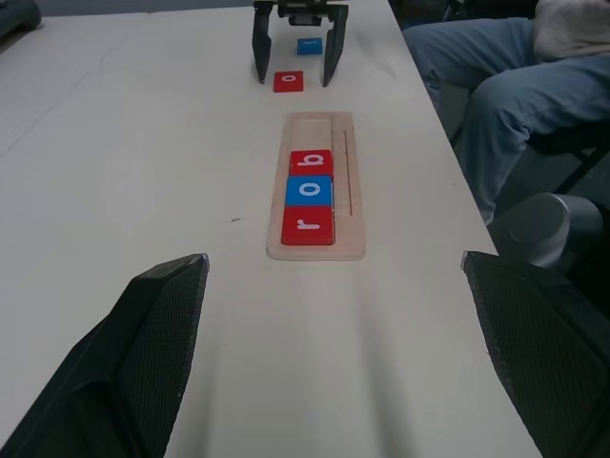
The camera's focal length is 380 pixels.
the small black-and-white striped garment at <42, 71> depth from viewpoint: Can't see any small black-and-white striped garment.
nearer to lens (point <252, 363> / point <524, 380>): Point <524, 380>.
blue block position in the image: <307, 45>
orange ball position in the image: No orange ball visible.
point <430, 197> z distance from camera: 24.6cm.
